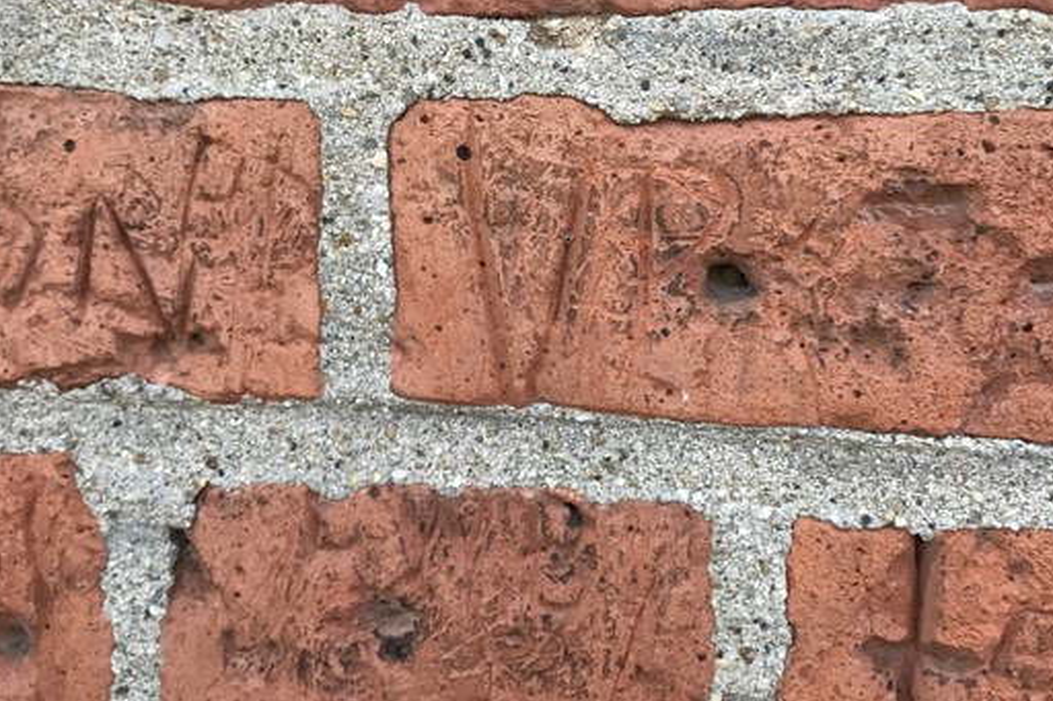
* **depth reading for the red brick located at (443,628):** 37.5 centimetres.
